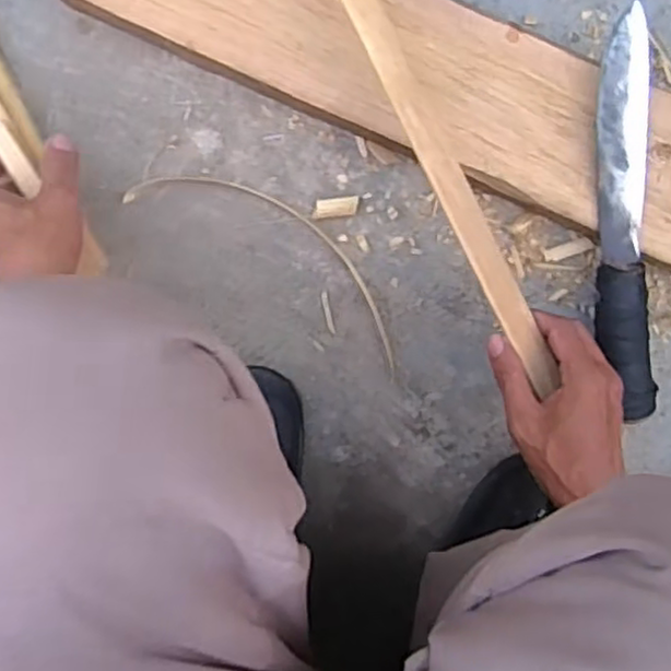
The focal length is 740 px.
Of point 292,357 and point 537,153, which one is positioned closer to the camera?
point 537,153

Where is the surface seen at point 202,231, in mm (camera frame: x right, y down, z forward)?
(-97, -84, 601)

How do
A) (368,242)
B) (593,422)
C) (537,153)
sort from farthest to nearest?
(368,242) > (537,153) > (593,422)

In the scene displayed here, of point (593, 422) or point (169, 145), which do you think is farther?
point (169, 145)

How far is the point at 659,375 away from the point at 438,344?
188 mm

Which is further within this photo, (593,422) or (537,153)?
(537,153)

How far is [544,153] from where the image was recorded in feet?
1.745

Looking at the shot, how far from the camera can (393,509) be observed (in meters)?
0.627

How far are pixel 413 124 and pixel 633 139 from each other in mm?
174

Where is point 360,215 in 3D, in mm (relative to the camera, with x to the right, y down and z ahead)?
(23, -98, 598)

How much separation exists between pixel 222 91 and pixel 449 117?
18.4 centimetres

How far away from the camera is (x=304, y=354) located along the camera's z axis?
616 millimetres

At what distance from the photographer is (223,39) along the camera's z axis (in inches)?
21.17

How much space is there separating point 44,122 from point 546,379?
425 millimetres

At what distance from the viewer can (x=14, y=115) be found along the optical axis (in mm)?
583

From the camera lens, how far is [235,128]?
0.598 meters

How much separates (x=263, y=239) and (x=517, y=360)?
0.225 meters

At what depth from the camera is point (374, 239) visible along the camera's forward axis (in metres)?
0.600

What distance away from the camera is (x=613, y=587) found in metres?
0.227

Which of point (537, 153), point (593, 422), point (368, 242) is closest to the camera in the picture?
point (593, 422)

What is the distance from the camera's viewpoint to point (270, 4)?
529 mm

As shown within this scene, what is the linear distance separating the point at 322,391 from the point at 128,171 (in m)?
0.228

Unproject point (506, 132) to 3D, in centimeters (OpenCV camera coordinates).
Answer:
(12.9, -15.3, 53.4)
